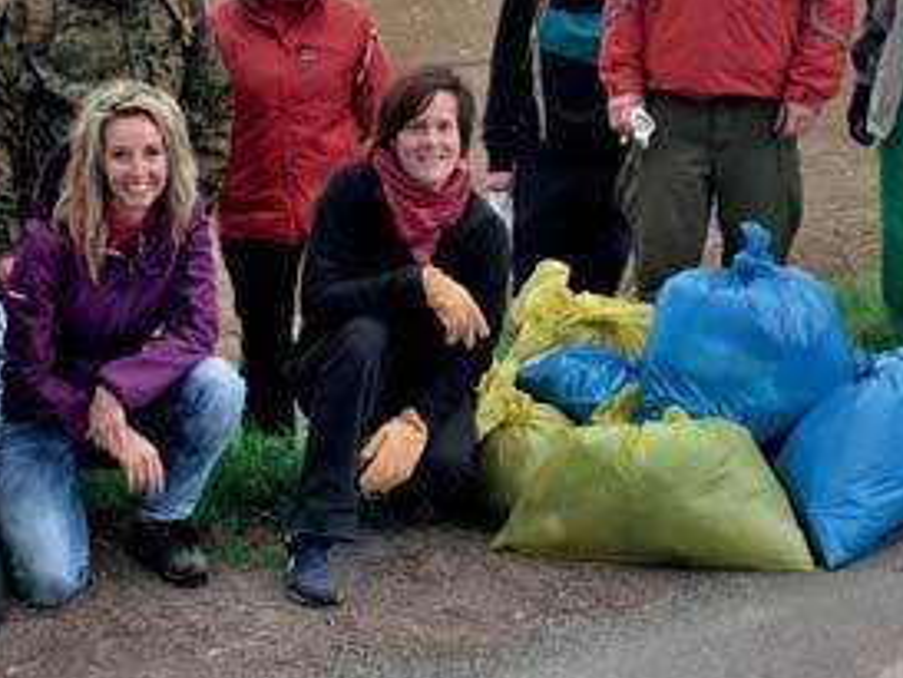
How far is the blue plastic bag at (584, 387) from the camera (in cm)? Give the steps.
Edges: (516, 383), (637, 369)
True size: about 33.6 cm
Size in pixels = sqrt((637 - 516)^2 + (383 - 369)^2) = 122 px
Focal length: about 1770 px
Distance from the camera = focal length * true size / size in pixels = 1770 * 33.6 / 122 = 487.5 cm
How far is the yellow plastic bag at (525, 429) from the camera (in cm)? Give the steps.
Edges: (558, 409), (485, 501)
True size: about 30.0 cm
Size in pixels = sqrt((558 - 485)^2 + (501 - 409)^2) = 117 px
Distance from the camera = focal length * true size / size in pixels = 1770 * 30.0 / 117 = 453.8 cm
